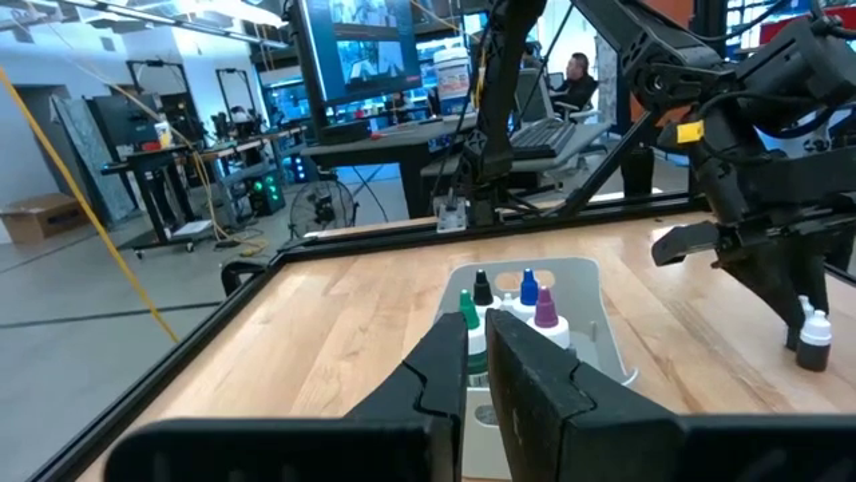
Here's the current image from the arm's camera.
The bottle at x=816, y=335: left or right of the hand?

Right.

